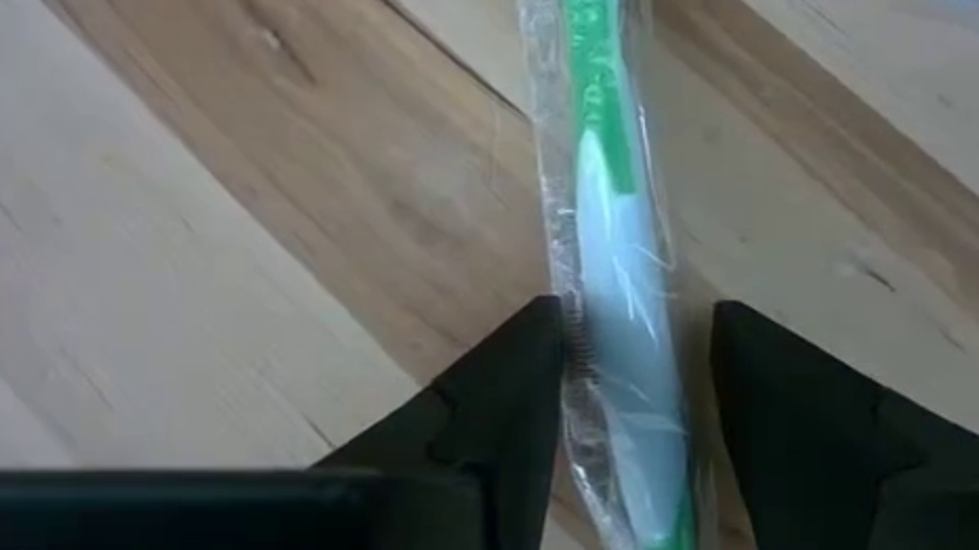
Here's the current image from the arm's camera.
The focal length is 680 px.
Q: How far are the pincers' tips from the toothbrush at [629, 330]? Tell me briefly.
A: 1.6 centimetres, roughly.
